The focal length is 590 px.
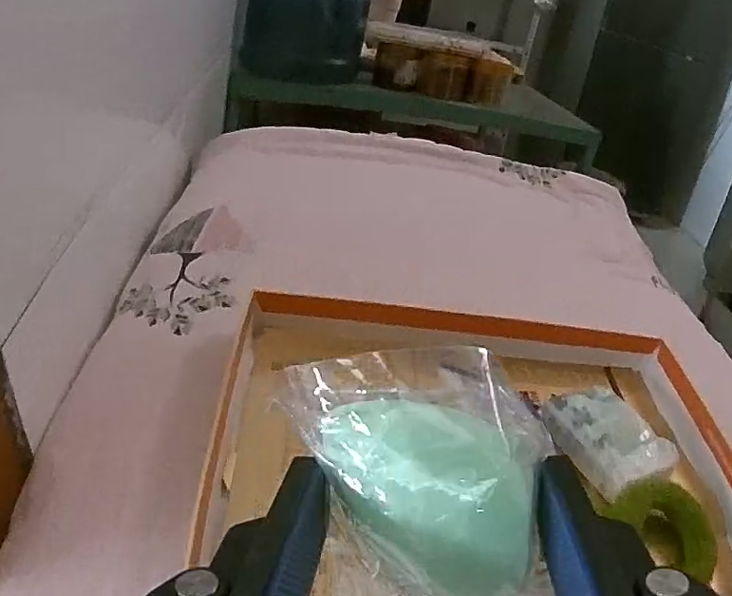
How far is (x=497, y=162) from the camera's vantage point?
0.754m

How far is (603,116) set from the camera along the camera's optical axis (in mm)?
2105

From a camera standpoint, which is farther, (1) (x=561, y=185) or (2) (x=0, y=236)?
(1) (x=561, y=185)

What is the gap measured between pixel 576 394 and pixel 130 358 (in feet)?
0.911

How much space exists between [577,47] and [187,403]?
222.4cm

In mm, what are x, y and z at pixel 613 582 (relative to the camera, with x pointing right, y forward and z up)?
(35, 73, -42)

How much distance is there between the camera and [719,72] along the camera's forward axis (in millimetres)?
2033

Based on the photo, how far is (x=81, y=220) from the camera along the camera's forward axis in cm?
34.8

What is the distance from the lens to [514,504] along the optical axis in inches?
4.08

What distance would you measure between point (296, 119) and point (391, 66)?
228mm

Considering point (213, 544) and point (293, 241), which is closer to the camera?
point (213, 544)

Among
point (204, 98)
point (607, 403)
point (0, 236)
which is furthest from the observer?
point (204, 98)

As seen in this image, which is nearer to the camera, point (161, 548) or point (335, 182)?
point (161, 548)

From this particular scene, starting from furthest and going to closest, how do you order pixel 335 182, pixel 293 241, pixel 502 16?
1. pixel 502 16
2. pixel 335 182
3. pixel 293 241

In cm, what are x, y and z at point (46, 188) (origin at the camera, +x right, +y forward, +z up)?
(-17.7, 28.4, 6.1)

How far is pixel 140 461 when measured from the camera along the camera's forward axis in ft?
0.923

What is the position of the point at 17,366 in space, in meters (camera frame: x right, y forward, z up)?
(-0.179, 0.258, -0.032)

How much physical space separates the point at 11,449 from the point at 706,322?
1829mm

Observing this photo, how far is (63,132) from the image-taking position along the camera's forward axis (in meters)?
0.295

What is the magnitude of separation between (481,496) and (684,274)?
222.6cm

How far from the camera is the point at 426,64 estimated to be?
1.146 metres

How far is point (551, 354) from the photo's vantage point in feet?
1.305

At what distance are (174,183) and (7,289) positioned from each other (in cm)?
42.3
